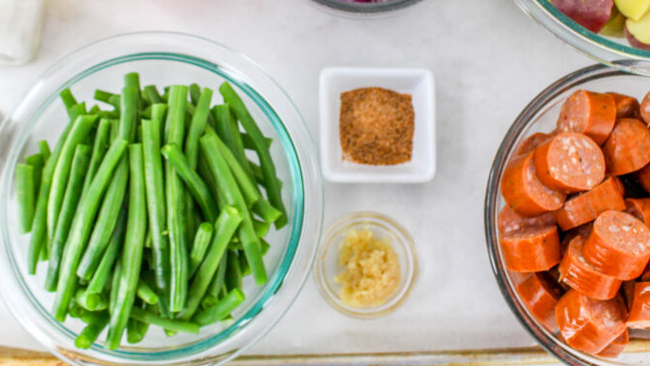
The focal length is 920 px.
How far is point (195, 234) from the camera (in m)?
0.43
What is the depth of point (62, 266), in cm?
42.9
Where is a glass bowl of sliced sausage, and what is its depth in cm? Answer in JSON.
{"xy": [641, 227], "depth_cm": 40.9}
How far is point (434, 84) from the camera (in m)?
0.50
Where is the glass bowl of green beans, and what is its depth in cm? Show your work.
Location: (150, 206)
Edges: (65, 360), (237, 53)
Size in pixels = √((237 - 65)² + (360 - 53)²) = 352 px
Physical size ≈ 16.9 cm
Depth = focal length · physical size / size in pixels = 920 · 16.9 / 352 = 44.2 cm
